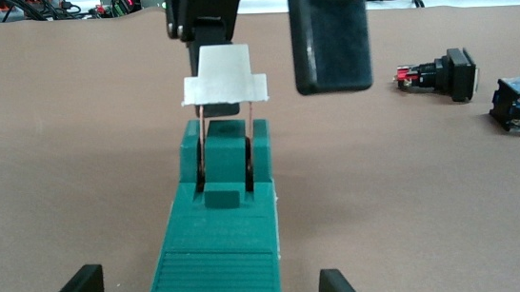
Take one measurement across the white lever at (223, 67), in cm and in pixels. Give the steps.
Actual size ~ 3.0 cm
Edge pixels: (223, 45), (225, 104)
Size in pixels = sqrt((225 - 223)**2 + (104 - 45)**2) = 59 px
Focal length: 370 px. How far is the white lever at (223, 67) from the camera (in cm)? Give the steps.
Distance from the camera = focal length * actual size / size in pixels = 370 * 3.0 / 59 = 18.8 cm
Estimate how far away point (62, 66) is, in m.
0.43
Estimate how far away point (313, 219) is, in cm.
19.2
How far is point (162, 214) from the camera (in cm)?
19.8
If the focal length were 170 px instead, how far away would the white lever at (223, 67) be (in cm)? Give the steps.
Distance from the camera = focal length * actual size / size in pixels = 170 * 3.0 / 59 = 8.6 cm
